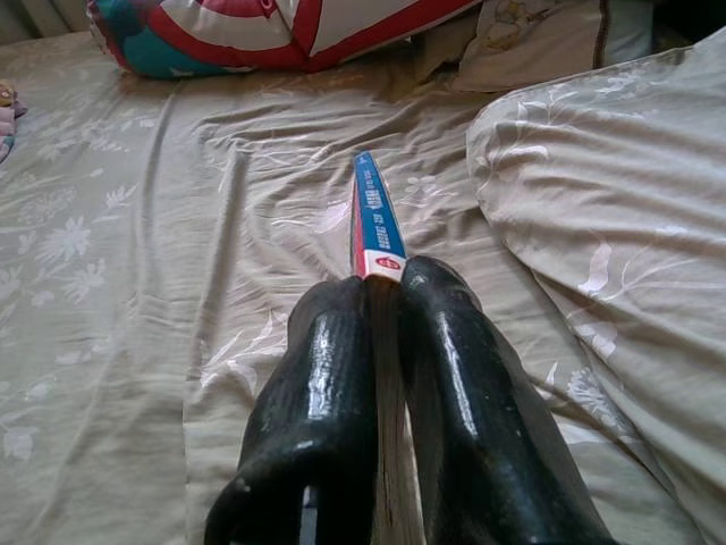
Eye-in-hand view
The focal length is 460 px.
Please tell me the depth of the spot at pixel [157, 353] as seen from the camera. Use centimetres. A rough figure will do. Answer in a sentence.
The spot at pixel [157, 353] is at a depth of 47cm.
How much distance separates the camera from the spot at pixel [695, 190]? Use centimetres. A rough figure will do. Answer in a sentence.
The spot at pixel [695, 190] is at a depth of 36cm.
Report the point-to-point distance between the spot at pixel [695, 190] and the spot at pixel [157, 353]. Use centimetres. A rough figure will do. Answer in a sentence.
The real-world distance between the spot at pixel [695, 190] and the spot at pixel [157, 353] is approximately 52cm.
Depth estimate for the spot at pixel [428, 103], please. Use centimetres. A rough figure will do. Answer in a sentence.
Seen from the camera, the spot at pixel [428, 103] lies at a depth of 72cm.
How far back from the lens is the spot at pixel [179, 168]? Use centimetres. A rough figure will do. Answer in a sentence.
The spot at pixel [179, 168] has a depth from the camera of 72cm.
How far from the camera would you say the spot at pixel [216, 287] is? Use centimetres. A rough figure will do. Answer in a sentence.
The distance from the camera to the spot at pixel [216, 287] is 53cm.
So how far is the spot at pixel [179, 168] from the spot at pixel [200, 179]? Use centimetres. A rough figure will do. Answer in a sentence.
From the spot at pixel [179, 168] to the spot at pixel [200, 179] it is 6cm.
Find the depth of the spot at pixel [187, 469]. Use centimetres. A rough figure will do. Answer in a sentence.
The camera sees the spot at pixel [187, 469] at a depth of 37cm.
